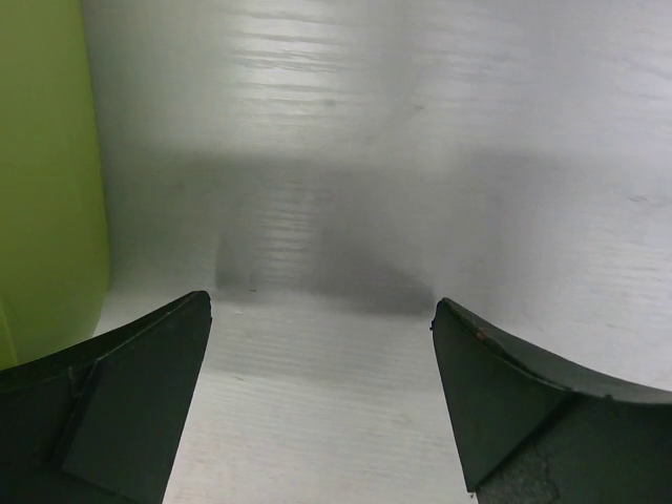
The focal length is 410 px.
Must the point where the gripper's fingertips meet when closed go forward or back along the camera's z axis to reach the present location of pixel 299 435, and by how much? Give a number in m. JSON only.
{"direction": "forward", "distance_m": 0.041}

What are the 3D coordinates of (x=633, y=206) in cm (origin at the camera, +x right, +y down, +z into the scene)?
(9.7, -1.6, 13.2)

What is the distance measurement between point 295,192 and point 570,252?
9.6 cm

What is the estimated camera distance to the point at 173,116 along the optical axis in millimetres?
134

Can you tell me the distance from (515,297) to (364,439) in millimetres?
94

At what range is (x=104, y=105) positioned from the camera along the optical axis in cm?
13.5

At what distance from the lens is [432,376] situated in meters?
0.17

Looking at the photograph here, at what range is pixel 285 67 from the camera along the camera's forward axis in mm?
125

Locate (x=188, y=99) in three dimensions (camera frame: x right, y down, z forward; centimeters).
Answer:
(-4.7, -5.1, 13.2)

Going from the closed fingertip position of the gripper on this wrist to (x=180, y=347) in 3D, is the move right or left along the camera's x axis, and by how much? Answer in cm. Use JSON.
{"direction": "left", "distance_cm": 4.1}

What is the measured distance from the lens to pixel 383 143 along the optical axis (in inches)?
5.18

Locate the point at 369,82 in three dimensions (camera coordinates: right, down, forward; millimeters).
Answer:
(11, -53, 124)

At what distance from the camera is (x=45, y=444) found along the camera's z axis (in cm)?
6.7

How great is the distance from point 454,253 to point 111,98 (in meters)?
0.13

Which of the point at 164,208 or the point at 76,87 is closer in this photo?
the point at 76,87

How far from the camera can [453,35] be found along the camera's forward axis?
0.12 m

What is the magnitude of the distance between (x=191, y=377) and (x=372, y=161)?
9.1 centimetres

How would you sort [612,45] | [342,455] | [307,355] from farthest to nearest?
[342,455] → [307,355] → [612,45]

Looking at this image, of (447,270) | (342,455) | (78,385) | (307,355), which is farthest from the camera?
(342,455)

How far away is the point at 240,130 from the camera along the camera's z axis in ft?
0.44

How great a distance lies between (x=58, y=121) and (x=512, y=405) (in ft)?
0.44

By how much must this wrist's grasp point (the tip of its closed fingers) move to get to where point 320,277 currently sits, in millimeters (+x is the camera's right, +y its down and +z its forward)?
(0, -9, 5)

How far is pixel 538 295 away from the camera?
0.15 m

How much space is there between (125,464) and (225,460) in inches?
4.86

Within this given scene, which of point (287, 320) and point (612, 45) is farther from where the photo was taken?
point (287, 320)

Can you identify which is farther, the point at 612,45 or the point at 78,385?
the point at 612,45

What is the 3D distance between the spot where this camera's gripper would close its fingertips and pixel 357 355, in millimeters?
33
